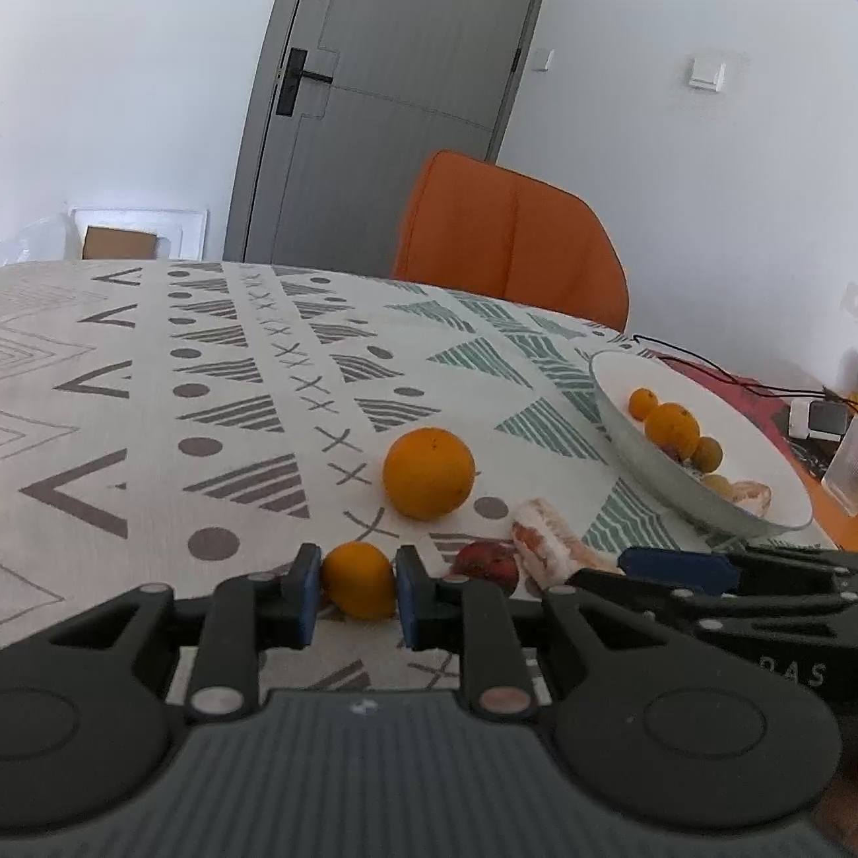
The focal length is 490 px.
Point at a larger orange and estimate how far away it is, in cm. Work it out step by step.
Location: (428, 472)
Opposite edges: (386, 494), (469, 452)
Span in the image = √((469 - 386)² + (494 - 452)²) = 93 px
Real span ≈ 3.8 cm
Distance from the camera = focal length × real span / span in the image = 490 × 3.8 / 93 = 20.0 cm
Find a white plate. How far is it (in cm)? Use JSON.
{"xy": [750, 457], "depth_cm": 30.8}
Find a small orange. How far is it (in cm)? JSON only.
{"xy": [358, 582], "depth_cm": 13.8}
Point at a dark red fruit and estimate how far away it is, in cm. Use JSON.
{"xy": [490, 561], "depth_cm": 16.8}
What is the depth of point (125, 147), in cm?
118.6
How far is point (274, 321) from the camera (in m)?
0.328
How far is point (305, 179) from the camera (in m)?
1.419
